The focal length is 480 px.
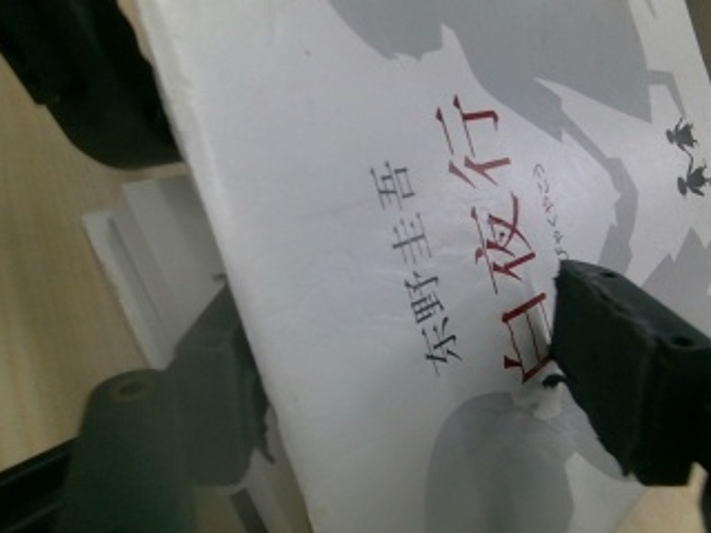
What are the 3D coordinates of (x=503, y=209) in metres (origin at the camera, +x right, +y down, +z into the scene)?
(0.028, -0.011, 0.090)

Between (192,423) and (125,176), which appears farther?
(125,176)

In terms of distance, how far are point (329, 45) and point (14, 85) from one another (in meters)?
0.162

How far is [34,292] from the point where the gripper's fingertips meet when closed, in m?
0.105

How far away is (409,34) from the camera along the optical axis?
3.30 inches

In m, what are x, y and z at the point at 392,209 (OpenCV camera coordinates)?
(0.006, -0.009, 0.077)

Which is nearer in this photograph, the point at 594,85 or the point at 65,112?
the point at 65,112

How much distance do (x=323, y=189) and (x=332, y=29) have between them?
2.6 centimetres

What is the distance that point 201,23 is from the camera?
0.063m

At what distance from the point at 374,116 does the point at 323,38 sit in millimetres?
14

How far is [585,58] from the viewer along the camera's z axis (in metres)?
0.122

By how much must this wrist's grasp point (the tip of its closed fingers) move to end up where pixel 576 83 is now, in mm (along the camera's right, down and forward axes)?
(40, -51, 4)

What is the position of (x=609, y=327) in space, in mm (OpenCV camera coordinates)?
(40, 10, 74)

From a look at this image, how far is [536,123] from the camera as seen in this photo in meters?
0.100

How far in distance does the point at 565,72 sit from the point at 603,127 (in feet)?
0.065

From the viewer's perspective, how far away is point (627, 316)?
7.1 centimetres

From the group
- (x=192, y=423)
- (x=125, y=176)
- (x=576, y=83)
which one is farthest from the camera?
(x=125, y=176)

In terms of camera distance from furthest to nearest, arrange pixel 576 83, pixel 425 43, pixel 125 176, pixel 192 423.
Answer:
pixel 125 176 → pixel 576 83 → pixel 425 43 → pixel 192 423

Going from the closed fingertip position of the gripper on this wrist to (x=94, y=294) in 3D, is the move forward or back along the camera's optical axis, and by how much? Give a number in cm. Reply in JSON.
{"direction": "forward", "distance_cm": 3.0}

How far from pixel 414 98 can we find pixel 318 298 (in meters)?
0.040

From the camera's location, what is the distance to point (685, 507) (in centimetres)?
15.7

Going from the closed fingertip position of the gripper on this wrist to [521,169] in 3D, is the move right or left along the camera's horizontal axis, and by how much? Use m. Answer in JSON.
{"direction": "right", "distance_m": 0.019}

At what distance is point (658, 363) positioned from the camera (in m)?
0.065

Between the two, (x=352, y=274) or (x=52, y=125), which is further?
(x=52, y=125)

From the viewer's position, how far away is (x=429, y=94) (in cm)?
8.5

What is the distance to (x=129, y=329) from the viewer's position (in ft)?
0.454

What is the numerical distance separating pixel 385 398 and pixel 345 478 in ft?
0.040
